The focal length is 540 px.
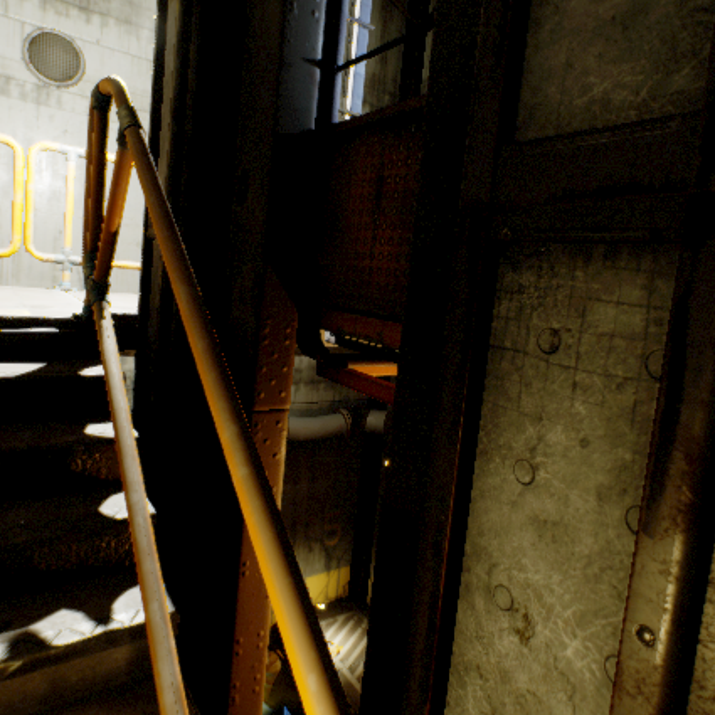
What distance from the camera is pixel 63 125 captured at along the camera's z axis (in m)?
8.22

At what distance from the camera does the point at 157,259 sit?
3.58 meters

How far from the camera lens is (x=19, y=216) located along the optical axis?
15.8ft

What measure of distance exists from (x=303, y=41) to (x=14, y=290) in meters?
3.43

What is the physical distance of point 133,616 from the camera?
7.04 feet

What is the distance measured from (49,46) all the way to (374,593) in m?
9.24

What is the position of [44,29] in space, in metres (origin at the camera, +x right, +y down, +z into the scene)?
(-4.60, -4.86, 7.78)

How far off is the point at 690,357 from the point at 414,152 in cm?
188

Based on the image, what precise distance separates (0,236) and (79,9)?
12.0 feet

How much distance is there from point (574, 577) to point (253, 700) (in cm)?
313

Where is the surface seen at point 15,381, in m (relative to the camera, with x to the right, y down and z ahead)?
(-1.69, 0.11, 2.72)

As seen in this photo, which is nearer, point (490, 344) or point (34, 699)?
point (490, 344)

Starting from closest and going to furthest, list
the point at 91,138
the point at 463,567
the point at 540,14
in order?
the point at 540,14 → the point at 463,567 → the point at 91,138

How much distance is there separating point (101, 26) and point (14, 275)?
4.11 metres

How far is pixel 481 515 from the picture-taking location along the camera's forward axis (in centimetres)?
127

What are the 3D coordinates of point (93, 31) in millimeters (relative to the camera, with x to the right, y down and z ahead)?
(-4095, -5094, 8191)

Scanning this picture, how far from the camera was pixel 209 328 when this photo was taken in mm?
1614

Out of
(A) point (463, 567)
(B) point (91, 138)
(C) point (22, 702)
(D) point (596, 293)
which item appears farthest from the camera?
(B) point (91, 138)

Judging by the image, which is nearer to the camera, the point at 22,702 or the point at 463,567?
the point at 463,567

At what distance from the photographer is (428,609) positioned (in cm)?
134

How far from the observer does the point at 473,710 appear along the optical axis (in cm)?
130

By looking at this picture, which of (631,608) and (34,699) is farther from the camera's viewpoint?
(34,699)

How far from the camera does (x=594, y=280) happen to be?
1.02 m
